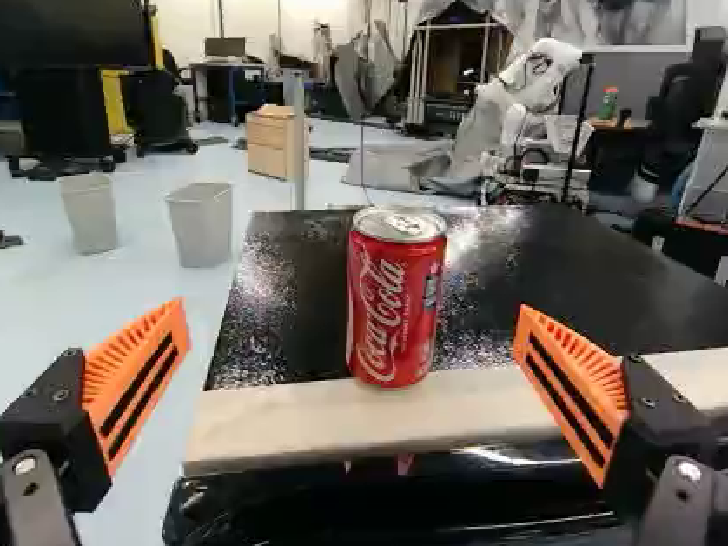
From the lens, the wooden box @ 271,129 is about 360 cm away.
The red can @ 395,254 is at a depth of 23 cm.
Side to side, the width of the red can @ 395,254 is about 5 cm.
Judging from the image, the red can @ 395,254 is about 11 cm long.
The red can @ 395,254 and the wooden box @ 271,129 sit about 355 cm from each other.
